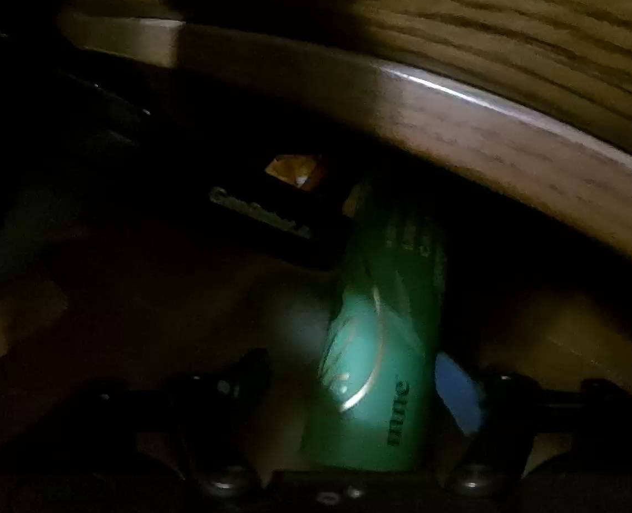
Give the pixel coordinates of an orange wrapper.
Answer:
(295, 172)

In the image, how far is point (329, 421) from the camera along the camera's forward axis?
115 mm

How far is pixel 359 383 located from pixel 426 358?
0.023m

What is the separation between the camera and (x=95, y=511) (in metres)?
0.045

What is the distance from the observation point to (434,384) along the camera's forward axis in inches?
4.82

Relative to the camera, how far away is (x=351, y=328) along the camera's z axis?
0.127 meters

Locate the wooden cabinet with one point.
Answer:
(559, 16)

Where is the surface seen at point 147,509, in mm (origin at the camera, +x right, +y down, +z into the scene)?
(-25, 36, 48)

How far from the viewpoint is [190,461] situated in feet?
0.207

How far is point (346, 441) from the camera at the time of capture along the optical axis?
0.110 m

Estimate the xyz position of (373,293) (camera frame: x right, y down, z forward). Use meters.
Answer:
(0.019, 0.012, 0.133)

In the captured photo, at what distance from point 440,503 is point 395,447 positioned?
0.061 metres

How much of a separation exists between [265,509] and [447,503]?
26 millimetres

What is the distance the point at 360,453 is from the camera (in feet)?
0.351

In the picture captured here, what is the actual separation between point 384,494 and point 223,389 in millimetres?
56

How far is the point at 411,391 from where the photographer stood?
11.6 cm

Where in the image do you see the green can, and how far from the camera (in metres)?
(381, 366), 0.118 metres
